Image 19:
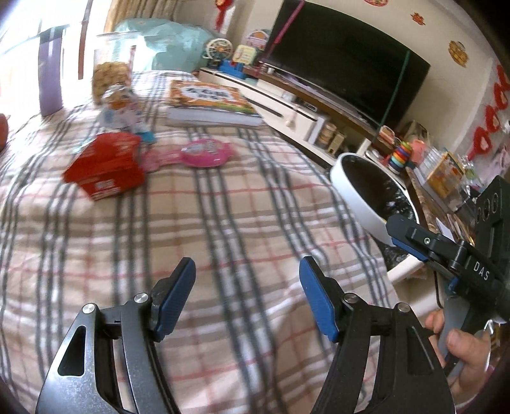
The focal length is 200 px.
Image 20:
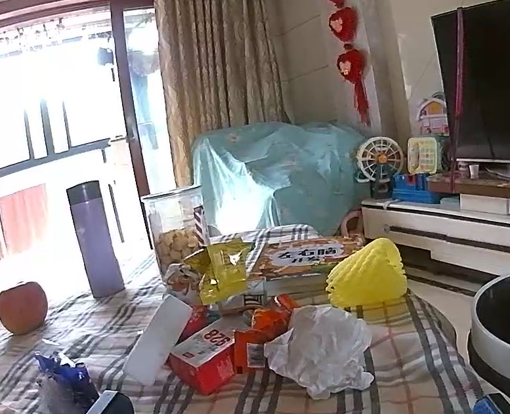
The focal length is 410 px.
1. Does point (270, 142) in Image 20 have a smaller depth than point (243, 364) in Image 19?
No.
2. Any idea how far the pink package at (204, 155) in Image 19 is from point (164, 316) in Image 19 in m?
0.177 m.
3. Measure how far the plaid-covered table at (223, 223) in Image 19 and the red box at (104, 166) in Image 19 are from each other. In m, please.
0.121 m.
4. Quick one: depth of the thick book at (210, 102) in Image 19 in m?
0.302 m.
